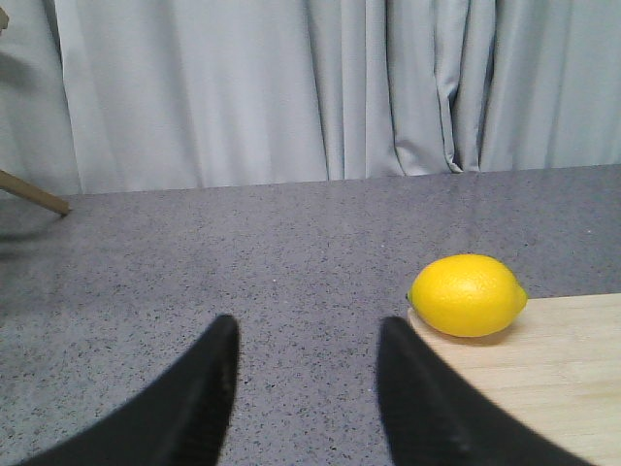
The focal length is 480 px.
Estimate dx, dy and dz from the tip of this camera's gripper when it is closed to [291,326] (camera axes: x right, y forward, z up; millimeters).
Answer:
(-18, 338, -74)

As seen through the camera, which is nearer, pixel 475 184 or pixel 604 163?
pixel 475 184

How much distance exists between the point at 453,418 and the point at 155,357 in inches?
15.80

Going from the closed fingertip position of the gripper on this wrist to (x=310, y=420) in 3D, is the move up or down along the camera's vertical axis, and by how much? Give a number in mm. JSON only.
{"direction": "down", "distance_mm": 123}

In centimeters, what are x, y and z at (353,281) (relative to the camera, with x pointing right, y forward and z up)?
(4.6, 51.3, -7.3)

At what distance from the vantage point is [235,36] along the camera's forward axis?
2.120ft

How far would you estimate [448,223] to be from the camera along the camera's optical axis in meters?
0.609

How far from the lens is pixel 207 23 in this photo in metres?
0.640

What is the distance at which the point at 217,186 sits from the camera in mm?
745

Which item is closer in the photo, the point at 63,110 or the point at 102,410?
the point at 102,410

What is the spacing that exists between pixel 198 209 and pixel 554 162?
1.823 ft

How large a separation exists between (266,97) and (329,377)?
16.61 inches

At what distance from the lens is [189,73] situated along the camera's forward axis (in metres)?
0.671

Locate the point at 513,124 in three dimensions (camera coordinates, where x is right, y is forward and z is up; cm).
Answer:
(30.0, 71.3, 13.1)

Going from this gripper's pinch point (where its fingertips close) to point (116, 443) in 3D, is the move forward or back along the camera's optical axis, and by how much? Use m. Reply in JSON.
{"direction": "back", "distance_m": 0.052}

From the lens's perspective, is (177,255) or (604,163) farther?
(604,163)

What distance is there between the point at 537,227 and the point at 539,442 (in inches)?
22.76

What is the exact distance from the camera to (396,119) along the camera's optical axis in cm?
71.0

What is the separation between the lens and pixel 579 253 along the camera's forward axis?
538 millimetres

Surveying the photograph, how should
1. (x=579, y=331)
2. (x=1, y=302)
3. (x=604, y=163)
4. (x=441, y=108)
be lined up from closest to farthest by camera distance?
(x=579, y=331), (x=1, y=302), (x=441, y=108), (x=604, y=163)

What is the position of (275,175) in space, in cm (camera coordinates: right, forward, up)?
(-5.6, 73.9, 5.9)

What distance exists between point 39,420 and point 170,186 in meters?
0.417

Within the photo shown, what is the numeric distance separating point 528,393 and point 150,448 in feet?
1.164

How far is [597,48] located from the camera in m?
0.692

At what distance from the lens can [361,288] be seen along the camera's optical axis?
501 millimetres

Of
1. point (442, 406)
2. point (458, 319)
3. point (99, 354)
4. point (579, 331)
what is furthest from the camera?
point (99, 354)

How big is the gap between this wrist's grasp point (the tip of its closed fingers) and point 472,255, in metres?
0.310
